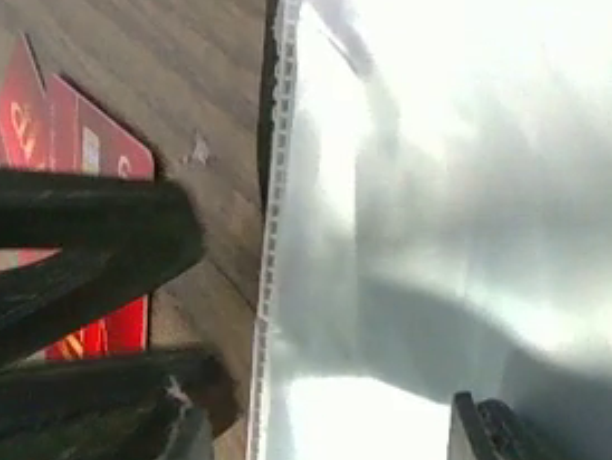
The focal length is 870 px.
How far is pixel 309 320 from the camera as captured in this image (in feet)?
0.364

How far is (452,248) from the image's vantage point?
0.298 feet

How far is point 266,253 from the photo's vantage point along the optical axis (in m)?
0.115

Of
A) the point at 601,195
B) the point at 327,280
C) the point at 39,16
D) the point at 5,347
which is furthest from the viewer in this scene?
the point at 39,16

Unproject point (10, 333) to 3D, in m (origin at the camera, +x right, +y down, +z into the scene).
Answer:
(-0.050, 0.017, 0.149)

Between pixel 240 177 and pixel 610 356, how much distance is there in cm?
7.5

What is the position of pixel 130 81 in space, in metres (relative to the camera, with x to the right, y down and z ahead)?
(-0.034, -0.029, 0.167)

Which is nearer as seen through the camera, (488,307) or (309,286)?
(488,307)

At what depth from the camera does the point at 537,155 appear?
8.1cm

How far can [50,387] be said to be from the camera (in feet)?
0.351

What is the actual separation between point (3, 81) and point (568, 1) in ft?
0.622

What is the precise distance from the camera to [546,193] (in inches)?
3.19

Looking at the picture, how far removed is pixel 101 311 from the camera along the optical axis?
15.0 centimetres

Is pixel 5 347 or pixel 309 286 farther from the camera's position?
pixel 5 347

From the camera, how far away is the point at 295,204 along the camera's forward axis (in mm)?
108

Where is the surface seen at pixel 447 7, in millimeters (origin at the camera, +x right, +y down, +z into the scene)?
(14, -22, 84)

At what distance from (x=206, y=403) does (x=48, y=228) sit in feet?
0.126

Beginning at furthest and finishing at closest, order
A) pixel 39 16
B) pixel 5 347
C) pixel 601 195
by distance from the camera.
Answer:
pixel 39 16 > pixel 5 347 > pixel 601 195

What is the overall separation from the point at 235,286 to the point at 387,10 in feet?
0.229

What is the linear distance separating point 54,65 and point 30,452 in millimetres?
117

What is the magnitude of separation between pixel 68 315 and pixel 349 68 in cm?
7.7

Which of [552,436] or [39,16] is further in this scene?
[39,16]

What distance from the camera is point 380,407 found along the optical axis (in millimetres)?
106
